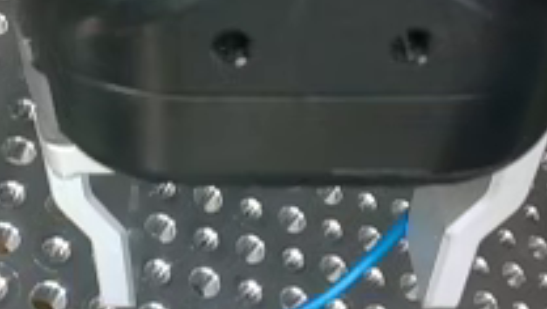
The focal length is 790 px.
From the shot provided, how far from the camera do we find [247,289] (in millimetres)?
226

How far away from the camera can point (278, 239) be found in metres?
0.238

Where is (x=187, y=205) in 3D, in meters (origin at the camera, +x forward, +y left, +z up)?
(0.229, 0.025, -0.015)

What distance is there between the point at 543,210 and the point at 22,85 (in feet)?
0.630

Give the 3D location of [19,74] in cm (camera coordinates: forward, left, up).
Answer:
(22.7, 7.3, 2.3)

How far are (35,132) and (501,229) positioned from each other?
0.164m

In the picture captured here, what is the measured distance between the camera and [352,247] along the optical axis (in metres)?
0.249

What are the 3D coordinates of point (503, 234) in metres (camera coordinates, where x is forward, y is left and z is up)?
(0.286, -0.081, -0.028)

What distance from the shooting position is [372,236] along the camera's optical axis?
254mm

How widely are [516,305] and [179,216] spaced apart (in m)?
0.121

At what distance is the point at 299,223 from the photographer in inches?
9.71

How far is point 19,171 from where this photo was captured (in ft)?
0.689

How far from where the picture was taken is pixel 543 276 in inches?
11.11

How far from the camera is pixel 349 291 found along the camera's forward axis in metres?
0.240

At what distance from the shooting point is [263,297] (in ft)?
0.738
